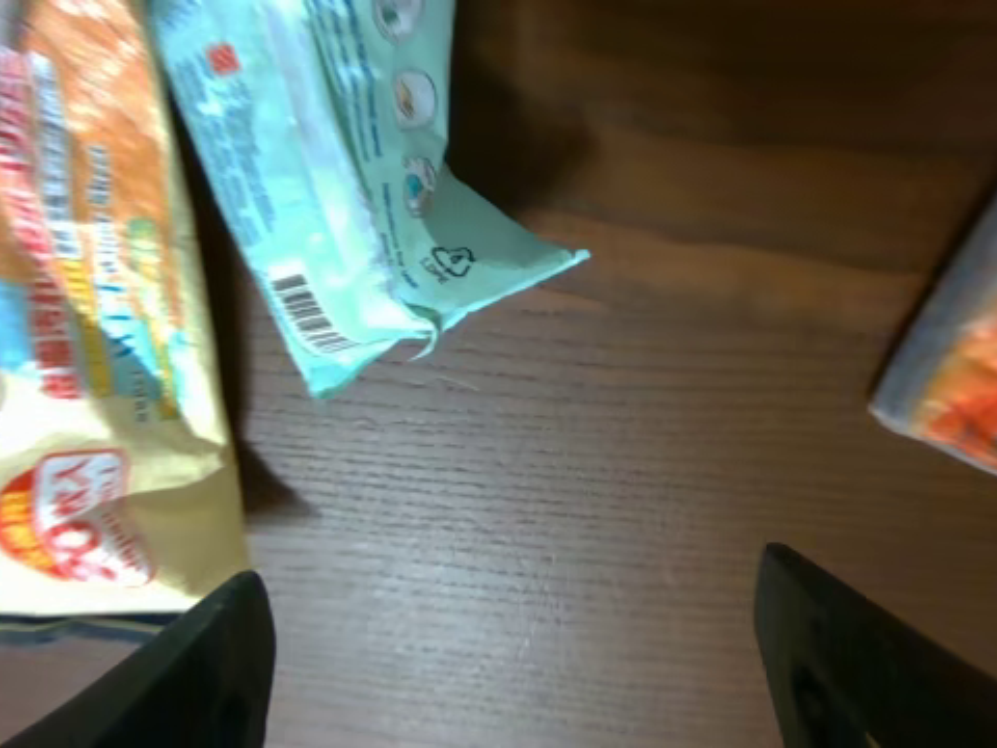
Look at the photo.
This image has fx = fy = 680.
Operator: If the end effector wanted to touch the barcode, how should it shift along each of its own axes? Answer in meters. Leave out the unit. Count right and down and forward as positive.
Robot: -0.044, -0.019, 0.075
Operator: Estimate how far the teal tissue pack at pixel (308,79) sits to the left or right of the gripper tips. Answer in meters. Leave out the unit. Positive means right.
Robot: -0.039
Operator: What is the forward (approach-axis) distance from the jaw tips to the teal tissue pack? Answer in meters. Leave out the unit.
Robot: 0.079
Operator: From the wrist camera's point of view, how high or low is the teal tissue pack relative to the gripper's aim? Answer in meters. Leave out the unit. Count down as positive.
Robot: -0.068
